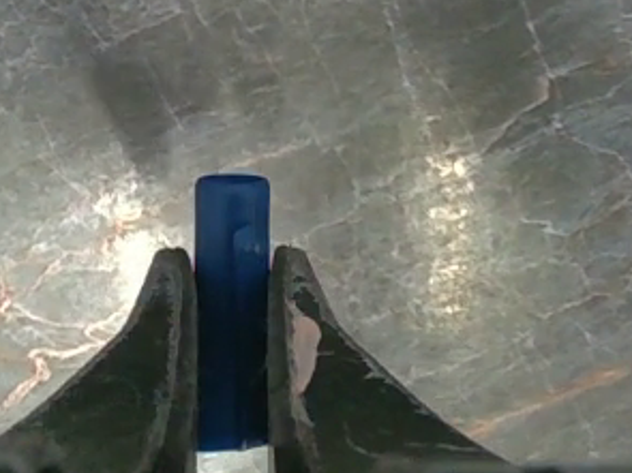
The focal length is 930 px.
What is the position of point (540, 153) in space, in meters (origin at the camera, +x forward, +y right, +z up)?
(0.171, 0.040, 0.015)

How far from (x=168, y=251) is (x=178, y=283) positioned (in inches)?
0.86

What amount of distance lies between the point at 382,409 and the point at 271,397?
1.1 centimetres

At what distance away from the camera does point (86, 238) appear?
15.8 cm

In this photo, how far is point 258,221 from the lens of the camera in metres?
0.13

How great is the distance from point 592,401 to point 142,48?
0.15 metres

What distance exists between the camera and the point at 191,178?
154 mm

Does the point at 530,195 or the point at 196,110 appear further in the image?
the point at 530,195

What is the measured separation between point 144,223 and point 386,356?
68 millimetres

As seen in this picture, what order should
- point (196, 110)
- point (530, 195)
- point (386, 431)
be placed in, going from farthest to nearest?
point (530, 195) > point (196, 110) > point (386, 431)

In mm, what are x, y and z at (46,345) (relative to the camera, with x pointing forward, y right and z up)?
(175, -51, -21)

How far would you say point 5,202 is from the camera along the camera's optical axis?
0.15m

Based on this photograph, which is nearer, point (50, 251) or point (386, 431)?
point (386, 431)

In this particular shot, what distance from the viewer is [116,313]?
0.17 metres

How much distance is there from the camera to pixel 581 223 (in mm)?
187

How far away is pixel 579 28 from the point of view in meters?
0.15

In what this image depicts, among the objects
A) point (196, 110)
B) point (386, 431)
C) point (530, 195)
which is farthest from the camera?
point (530, 195)

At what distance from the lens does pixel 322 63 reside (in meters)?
0.14

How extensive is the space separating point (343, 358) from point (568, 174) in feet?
0.30

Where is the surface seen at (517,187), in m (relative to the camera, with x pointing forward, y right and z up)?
(0.175, 0.037, 0.009)

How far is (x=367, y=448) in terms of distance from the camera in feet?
0.26

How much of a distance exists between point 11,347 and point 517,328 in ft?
0.35
